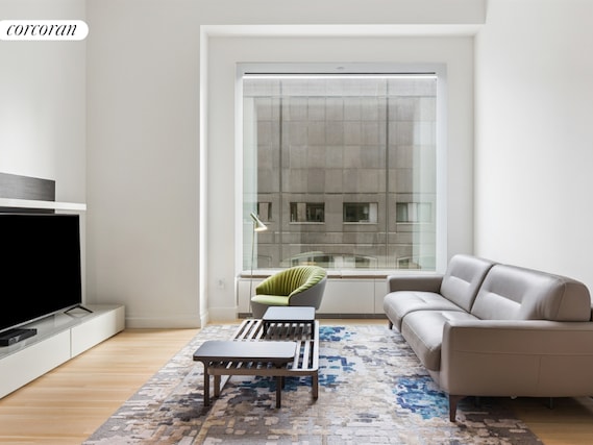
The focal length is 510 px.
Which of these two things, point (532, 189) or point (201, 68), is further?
point (201, 68)

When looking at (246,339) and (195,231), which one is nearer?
(246,339)

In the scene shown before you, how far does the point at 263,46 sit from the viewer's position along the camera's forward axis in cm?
600

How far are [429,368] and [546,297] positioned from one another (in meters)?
0.84

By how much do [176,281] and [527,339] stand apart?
147 inches

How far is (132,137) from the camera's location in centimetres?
556

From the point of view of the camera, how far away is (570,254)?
3628 mm

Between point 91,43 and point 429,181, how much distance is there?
13.6 ft

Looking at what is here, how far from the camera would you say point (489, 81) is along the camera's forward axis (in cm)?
538

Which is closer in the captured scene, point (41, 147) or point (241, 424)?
point (241, 424)

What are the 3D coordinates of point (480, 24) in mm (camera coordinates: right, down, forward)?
(2018, -2166, 5532)

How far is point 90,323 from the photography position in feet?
15.3

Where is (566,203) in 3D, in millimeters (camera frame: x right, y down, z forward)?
(1969, -137, 3675)

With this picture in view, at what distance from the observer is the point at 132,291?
557 cm

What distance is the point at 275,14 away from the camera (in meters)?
5.57

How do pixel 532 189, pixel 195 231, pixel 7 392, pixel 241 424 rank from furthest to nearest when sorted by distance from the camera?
pixel 195 231, pixel 532 189, pixel 7 392, pixel 241 424

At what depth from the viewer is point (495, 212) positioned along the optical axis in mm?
5184

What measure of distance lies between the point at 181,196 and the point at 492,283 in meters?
3.28

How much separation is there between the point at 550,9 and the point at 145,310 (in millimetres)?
4763

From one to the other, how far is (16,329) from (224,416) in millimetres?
1983

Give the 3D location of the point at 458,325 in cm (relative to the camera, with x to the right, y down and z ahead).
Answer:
(94, 60, 296)

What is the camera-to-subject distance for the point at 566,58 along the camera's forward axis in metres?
3.71

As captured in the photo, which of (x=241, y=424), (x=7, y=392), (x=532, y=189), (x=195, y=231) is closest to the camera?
(x=241, y=424)
